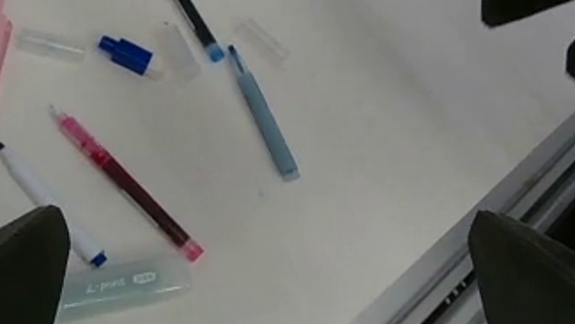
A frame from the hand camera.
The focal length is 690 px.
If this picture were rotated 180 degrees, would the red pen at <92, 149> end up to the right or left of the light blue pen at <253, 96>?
Right.
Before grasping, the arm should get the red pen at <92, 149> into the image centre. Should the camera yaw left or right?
Left.
